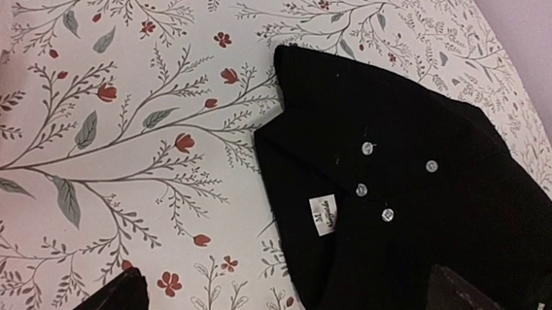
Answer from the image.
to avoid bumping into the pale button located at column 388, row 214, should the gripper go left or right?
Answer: left
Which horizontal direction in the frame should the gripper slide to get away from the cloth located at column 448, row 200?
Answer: left
